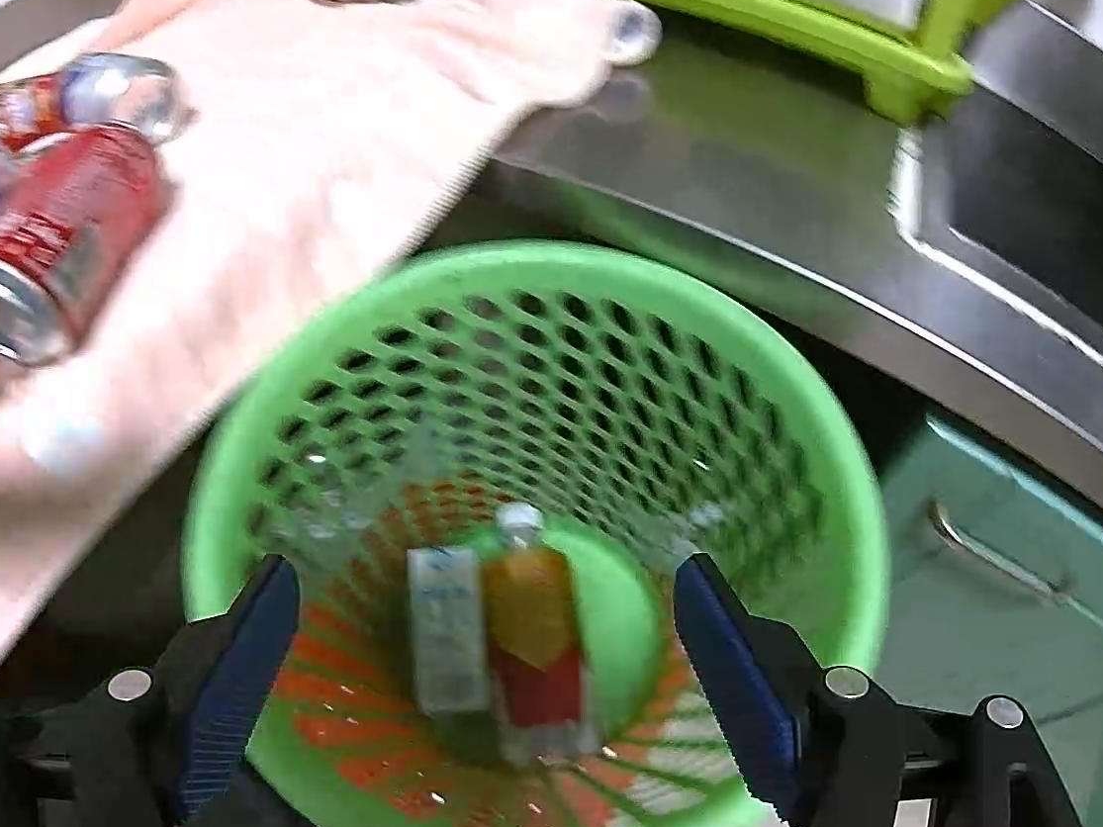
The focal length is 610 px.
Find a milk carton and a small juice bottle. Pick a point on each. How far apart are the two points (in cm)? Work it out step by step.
Milk carton: at (450, 638), depth ≈ 35.3 cm
Small juice bottle: at (534, 623), depth ≈ 35.4 cm
Difference in the image plane ≈ 5.2 cm
Depth difference = 35.4 - 35.3 = 0.1 cm
Total distance = sqrt(difference in the image plane^2 + depth difference^2) = sqrt(5.2^2 + 0.1^2) = 5.2 cm
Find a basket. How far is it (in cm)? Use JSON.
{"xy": [505, 257], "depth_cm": 28.7}
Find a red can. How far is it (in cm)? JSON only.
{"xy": [64, 237], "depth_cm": 19.4}
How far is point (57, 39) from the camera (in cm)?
46.5
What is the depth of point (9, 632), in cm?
19.3
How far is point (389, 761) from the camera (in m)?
0.23
